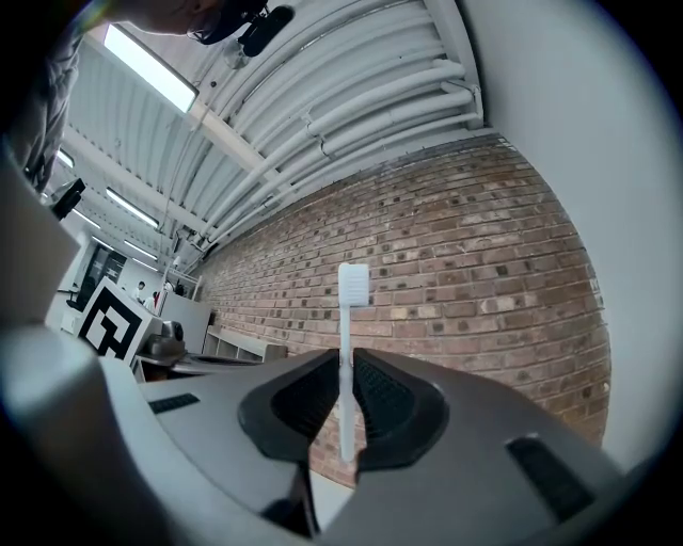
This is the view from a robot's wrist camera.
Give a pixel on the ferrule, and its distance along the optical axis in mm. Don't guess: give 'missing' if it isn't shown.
missing
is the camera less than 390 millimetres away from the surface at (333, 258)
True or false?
false
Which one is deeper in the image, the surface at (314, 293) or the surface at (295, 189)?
surface at (295, 189)
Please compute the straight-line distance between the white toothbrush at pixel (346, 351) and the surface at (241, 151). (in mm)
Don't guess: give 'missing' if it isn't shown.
1740
